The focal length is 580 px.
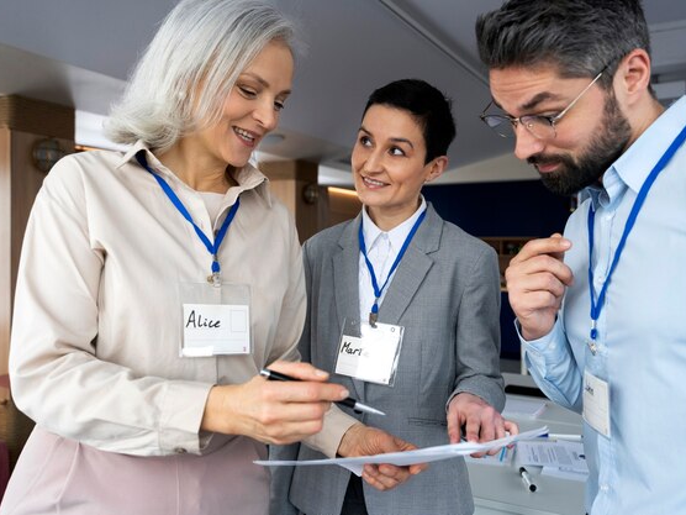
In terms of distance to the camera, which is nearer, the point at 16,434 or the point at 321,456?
the point at 321,456

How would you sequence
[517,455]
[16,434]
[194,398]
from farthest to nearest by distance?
[16,434]
[517,455]
[194,398]

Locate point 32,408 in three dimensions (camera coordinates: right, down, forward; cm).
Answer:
(-55, 27, 104)

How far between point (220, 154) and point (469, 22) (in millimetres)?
4380

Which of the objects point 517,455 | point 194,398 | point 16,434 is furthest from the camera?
point 16,434

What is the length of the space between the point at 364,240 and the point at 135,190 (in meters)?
1.00

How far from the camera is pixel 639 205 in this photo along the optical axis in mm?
1140

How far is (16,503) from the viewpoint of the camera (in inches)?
42.5

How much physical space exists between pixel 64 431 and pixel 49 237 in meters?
0.35

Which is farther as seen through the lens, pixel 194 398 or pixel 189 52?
pixel 189 52

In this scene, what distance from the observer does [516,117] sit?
1.34m

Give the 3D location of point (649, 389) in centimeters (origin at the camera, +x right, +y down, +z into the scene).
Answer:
(58, 25, 108)

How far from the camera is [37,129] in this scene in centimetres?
495

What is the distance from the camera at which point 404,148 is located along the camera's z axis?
2.03m

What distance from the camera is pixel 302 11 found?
4314 millimetres

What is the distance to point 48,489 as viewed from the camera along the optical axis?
1072 mm

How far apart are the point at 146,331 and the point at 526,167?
11.1 meters

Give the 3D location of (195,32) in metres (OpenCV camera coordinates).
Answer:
(-0.31, -0.47, 1.22)

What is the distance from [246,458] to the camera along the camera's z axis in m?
1.29

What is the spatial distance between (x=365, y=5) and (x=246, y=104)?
12.0ft

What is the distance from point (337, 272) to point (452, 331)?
43 centimetres

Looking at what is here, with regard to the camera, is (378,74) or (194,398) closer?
(194,398)

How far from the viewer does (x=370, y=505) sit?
1.74m
